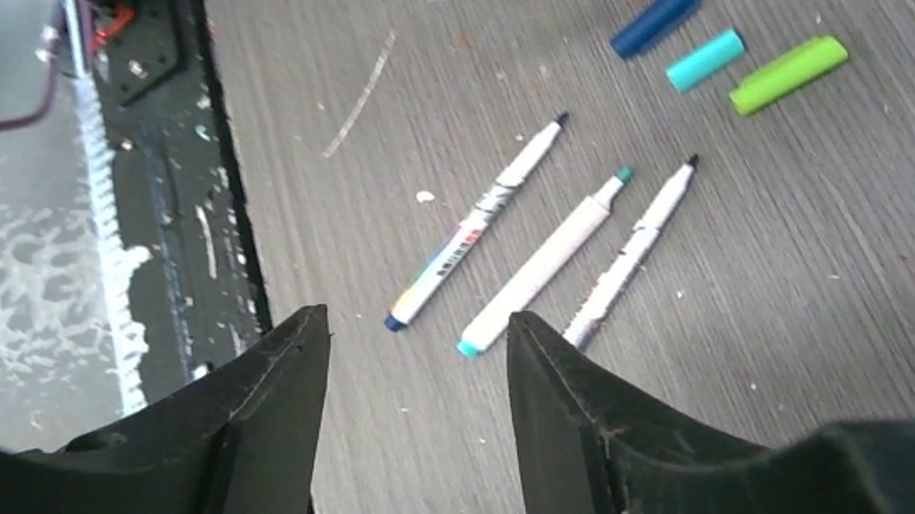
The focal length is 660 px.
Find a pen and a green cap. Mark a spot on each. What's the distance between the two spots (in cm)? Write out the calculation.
Pen: pixel (511, 178), depth: about 31.0 cm
Green cap: pixel (816, 56), depth: about 25.0 cm
Difference across the image: about 11.7 cm
Depth difference = 31.0 - 25.0 = 6.0 cm
Total distance = sqrt(difference across the image^2 + depth difference^2) = sqrt(11.7^2 + 6.0^2) = 13.1 cm
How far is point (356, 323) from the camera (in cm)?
35.2
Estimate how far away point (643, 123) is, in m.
0.290
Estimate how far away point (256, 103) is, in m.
0.412
